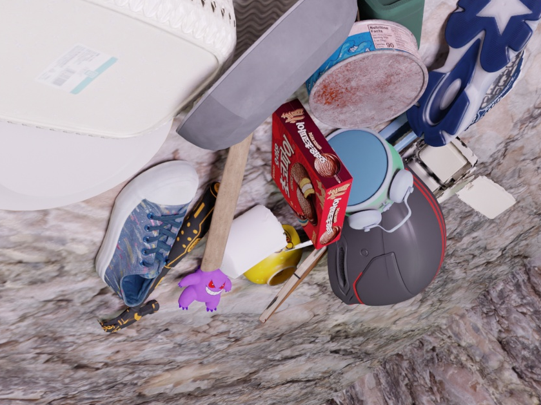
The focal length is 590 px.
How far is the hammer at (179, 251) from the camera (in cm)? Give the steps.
Opposite edges: (218, 186), (103, 329)
Real span across the line of sight ≈ 26.5 cm
Span in pixels = √((218 - 103)² + (329 - 186)²) = 184 px
Depth = focal length × real span / span in pixels = 590 × 26.5 / 184 = 85.0 cm
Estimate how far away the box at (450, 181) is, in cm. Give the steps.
Opposite edges: (419, 138), (492, 218)
Real span across the line of sight ≈ 18.2 cm
Span in pixels = √((492 - 419)² + (218 - 138)²) = 108 px
Depth = focal length × real span / span in pixels = 590 × 18.2 / 108 = 99.4 cm
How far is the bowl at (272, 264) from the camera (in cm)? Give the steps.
Opposite edges: (294, 227), (250, 281)
Real span across the line of sight ≈ 11.8 cm
Span in pixels = √((294 - 250)² + (281 - 227)²) = 70 px
Depth = focal length × real span / span in pixels = 590 × 11.8 / 70 = 99.5 cm
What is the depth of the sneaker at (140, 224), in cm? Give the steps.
Opposite edges: (185, 161), (125, 304)
Real span across the line of sight ≈ 19.4 cm
Span in pixels = √((185 - 125)² + (304 - 161)²) = 155 px
Depth = focal length × real span / span in pixels = 590 × 19.4 / 155 = 73.8 cm
